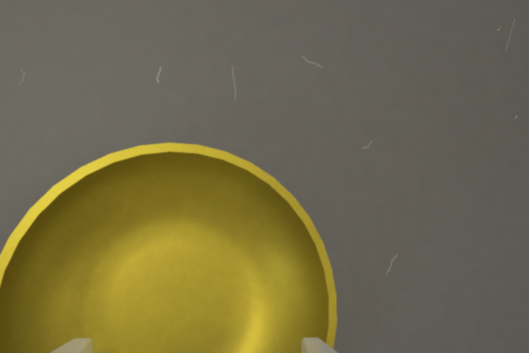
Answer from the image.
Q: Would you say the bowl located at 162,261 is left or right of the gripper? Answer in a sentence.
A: With respect to the fingers, the bowl located at 162,261 is located on the left.
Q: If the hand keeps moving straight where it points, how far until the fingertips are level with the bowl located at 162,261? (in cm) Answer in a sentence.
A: The along-axis distance from the fingertips to the bowl located at 162,261 works out to 3.4cm.
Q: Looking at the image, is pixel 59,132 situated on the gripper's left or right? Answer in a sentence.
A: Compared with the jaws, pixel 59,132 is off to the left.
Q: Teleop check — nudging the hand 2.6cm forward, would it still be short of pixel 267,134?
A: yes
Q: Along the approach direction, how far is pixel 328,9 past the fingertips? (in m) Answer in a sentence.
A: In the gripper's forward direction, the gap from the tips to pixel 328,9 measures 0.089m.
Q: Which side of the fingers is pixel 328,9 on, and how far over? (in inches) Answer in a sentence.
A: I need to move sideways to line up with pixel 328,9, and the move is 2.1in to the right.
